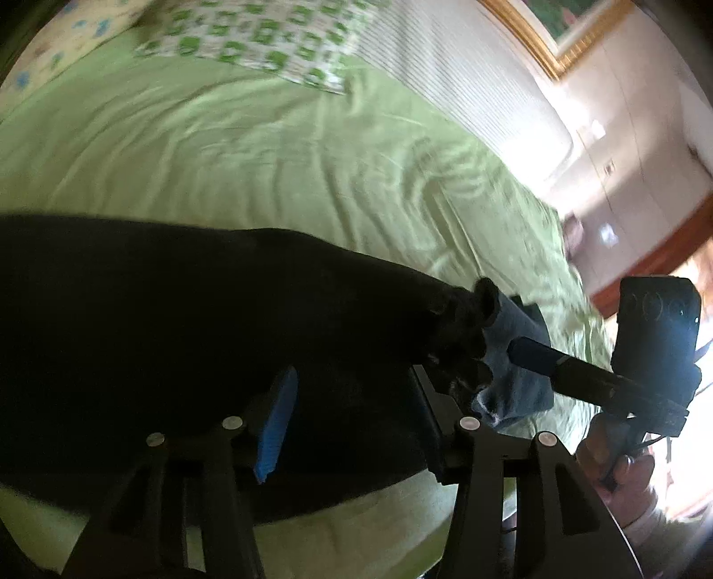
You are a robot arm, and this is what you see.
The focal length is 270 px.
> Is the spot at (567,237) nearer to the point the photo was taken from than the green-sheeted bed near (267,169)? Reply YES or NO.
NO.
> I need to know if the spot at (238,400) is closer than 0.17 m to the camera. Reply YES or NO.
YES.
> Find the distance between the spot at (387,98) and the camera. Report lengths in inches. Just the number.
15.8
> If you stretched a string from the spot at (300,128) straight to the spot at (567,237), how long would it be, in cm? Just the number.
165.6
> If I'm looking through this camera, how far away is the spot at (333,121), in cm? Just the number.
31.1
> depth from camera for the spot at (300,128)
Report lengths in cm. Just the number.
26.2
